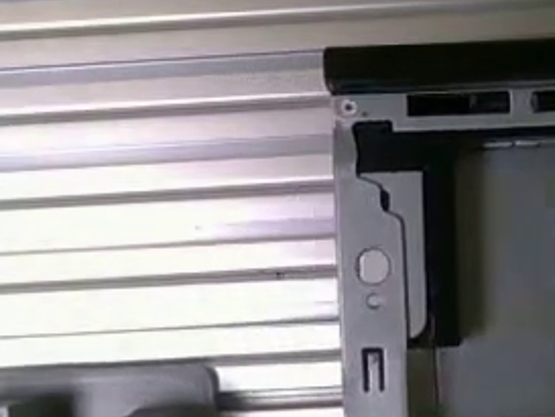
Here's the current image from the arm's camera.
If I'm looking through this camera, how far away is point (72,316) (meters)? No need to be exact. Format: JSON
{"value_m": 0.39}
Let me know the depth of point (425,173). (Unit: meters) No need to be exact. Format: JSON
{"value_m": 0.21}
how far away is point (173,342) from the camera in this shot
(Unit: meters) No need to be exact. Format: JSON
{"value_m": 0.38}
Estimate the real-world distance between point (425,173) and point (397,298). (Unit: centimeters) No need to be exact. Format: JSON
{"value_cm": 3}
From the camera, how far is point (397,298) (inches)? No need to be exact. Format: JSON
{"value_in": 8}
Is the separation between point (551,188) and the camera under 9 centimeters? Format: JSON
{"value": false}
